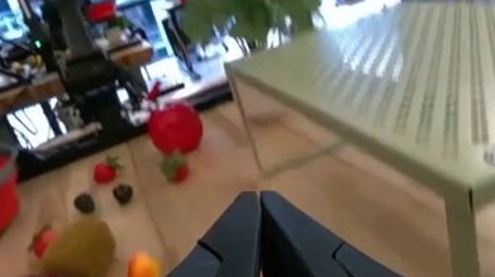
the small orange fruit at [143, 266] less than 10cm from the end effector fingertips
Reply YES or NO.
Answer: NO
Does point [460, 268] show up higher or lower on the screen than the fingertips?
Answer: Lower
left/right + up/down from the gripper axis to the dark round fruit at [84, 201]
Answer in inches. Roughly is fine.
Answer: 7in to the left and 8in down
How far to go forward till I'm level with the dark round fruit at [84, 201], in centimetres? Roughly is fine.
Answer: Roughly 36cm
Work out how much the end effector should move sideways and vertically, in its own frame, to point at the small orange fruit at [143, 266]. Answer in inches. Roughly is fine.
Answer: 3in to the left and 6in down
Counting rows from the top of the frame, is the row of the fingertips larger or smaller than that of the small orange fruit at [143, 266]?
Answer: Smaller
